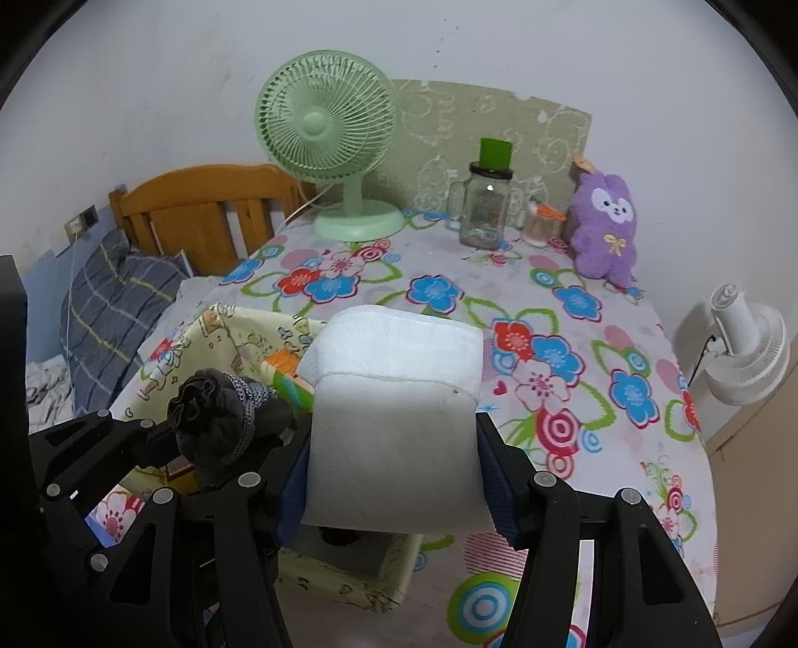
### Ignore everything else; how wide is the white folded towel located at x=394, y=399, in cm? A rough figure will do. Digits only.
6

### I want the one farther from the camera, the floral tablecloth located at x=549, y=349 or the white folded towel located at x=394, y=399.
floral tablecloth

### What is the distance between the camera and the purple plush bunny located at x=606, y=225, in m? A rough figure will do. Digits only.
0.40

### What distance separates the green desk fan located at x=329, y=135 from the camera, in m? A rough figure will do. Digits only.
0.33

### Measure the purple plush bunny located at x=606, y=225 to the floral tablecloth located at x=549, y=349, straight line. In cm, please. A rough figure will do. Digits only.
28

